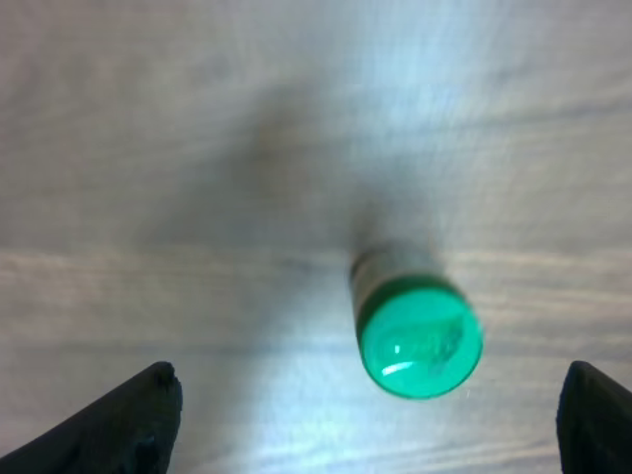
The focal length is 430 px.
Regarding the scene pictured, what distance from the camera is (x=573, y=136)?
0.885 feet

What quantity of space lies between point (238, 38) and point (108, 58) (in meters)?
0.081

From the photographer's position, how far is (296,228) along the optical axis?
293mm

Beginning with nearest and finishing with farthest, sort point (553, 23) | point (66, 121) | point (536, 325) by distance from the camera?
point (553, 23), point (66, 121), point (536, 325)

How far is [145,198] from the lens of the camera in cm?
29.1

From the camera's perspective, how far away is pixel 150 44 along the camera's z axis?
0.872ft

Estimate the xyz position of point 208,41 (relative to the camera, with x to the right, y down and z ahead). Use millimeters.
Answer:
(-65, -119, 264)

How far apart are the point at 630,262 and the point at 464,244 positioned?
0.124 m

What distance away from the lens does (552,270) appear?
295mm

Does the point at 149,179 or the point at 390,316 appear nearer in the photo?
the point at 390,316

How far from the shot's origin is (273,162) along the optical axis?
0.282m

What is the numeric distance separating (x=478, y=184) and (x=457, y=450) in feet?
0.712

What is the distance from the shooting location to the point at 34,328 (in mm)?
319

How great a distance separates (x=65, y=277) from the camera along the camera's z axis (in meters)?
0.308

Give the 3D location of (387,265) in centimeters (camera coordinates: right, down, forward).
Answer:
(5.1, 2.0, 29.8)

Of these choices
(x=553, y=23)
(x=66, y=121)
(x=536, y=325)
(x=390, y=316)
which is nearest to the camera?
(x=390, y=316)

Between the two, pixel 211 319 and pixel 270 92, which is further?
pixel 211 319

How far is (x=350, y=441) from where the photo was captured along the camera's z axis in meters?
0.338

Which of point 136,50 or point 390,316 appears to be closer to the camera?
point 390,316

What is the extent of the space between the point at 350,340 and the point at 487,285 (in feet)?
0.351

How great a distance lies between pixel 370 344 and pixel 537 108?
18.6 centimetres

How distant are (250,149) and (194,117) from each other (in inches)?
1.57

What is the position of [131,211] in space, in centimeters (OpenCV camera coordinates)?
(-12.3, -1.7, 29.4)
